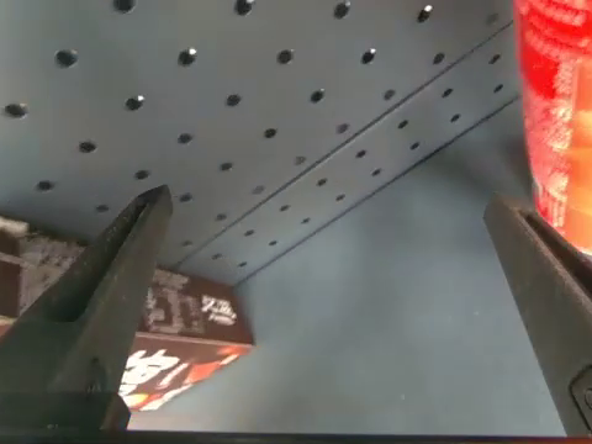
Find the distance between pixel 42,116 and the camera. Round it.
5 in
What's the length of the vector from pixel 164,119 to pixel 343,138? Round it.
3 in
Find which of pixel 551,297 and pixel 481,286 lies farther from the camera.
pixel 481,286
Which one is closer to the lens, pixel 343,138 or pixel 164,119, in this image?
pixel 164,119
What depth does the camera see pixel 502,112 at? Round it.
8 in
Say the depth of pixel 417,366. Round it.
7 in
